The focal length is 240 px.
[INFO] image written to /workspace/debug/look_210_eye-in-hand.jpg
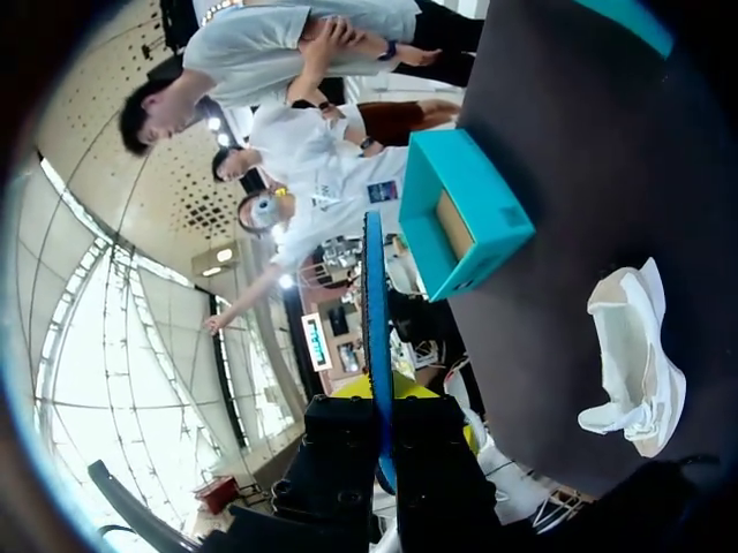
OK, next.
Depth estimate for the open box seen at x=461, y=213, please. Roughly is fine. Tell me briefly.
382mm or so.

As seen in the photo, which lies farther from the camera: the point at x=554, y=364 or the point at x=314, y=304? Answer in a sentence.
The point at x=314, y=304 is further away.

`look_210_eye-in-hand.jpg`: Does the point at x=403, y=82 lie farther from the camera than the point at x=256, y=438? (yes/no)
no

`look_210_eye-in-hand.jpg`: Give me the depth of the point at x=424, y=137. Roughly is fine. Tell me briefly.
Depth: 447mm.

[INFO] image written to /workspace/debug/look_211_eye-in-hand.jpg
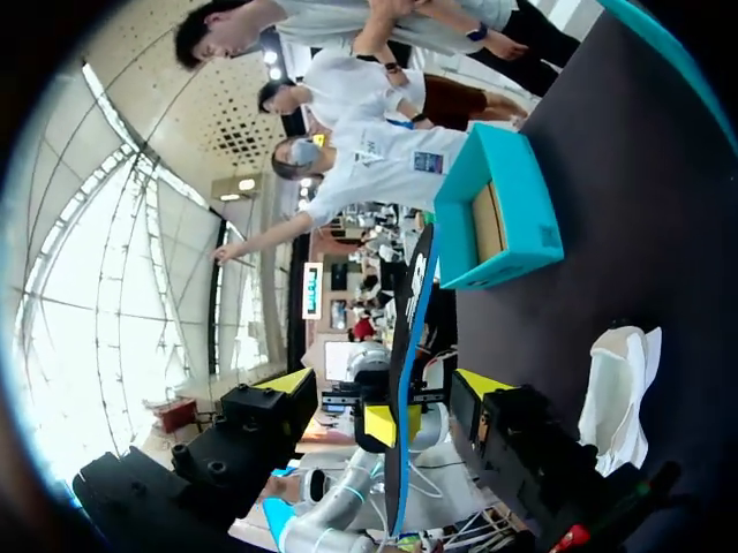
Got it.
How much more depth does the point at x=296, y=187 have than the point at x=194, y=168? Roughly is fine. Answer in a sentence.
I'd say 2346mm.

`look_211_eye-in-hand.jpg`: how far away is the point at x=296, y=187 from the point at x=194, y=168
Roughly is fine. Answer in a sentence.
That's roughly 3250mm.

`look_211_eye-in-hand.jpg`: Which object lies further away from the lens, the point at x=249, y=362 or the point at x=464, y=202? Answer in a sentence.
The point at x=249, y=362 is the farther one.

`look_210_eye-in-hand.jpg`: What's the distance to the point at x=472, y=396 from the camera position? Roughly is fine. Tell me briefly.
Depth: 1349mm.

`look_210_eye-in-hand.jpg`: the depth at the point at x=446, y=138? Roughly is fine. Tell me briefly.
451mm from the camera.

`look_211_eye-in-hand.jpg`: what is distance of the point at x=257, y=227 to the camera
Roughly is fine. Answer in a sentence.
The point at x=257, y=227 sits about 6282mm away.

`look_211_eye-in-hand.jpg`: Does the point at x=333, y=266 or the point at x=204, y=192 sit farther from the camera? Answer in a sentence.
The point at x=333, y=266 lies farther out.

